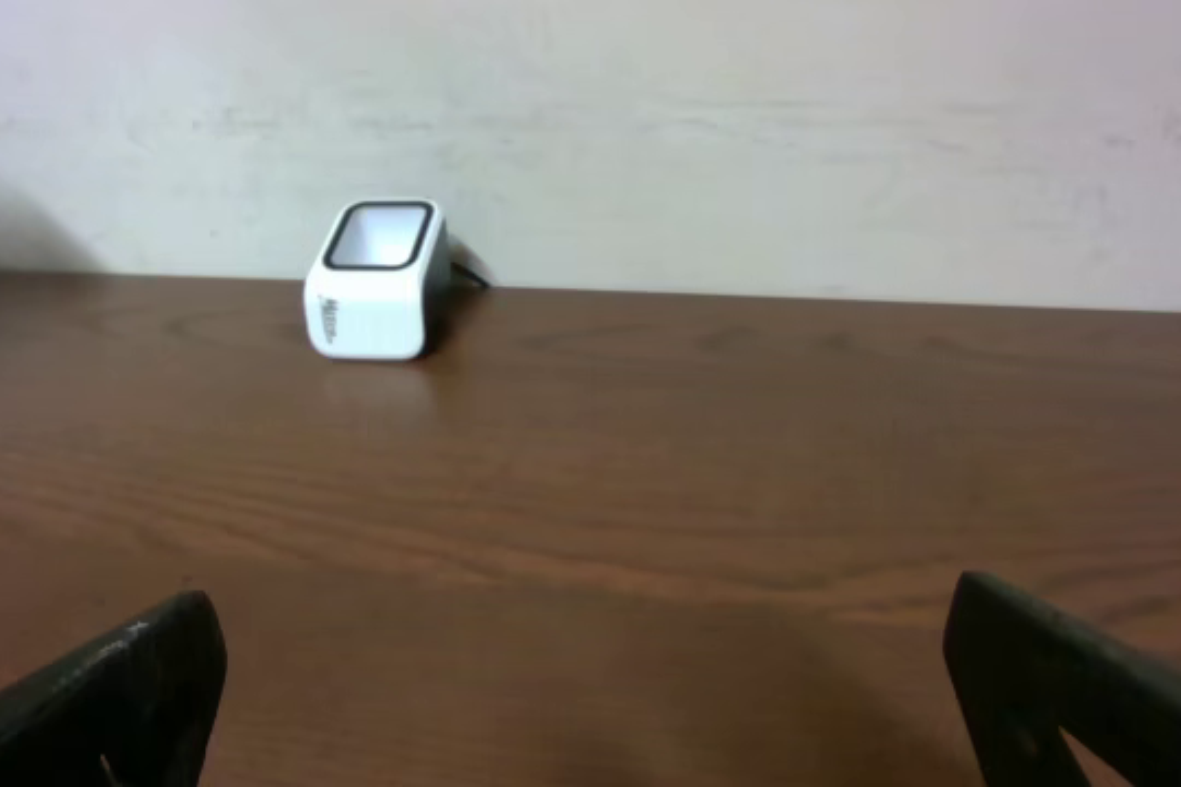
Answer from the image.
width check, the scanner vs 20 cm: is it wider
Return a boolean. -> False
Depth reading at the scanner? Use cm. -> 49.1
